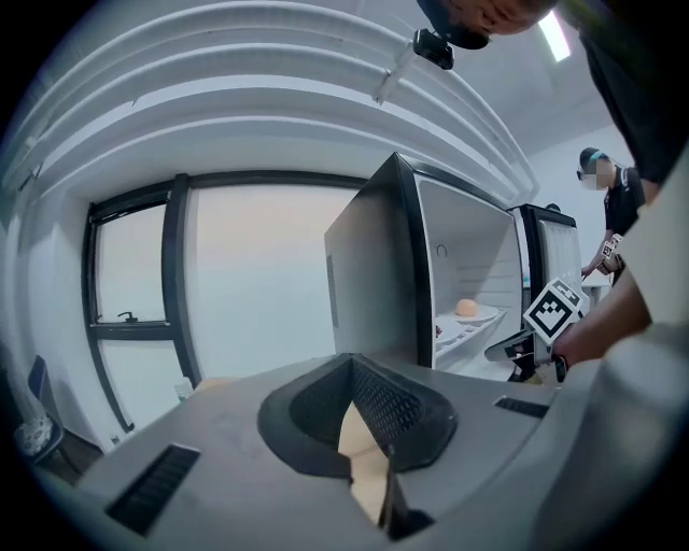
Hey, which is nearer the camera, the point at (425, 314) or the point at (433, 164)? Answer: point at (425, 314)
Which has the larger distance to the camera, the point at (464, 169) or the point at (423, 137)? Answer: point at (464, 169)
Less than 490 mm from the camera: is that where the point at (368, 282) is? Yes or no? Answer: Yes
